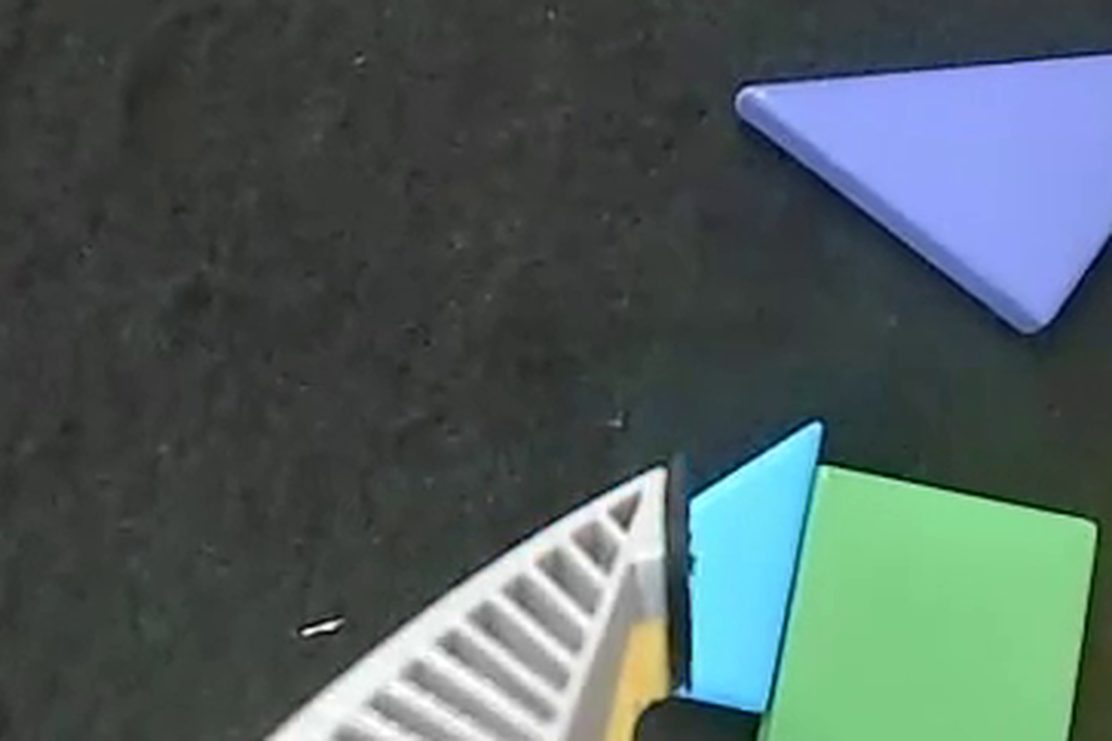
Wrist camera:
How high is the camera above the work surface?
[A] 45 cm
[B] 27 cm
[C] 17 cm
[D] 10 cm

C

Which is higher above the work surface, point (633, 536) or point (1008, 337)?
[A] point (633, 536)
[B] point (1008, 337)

A

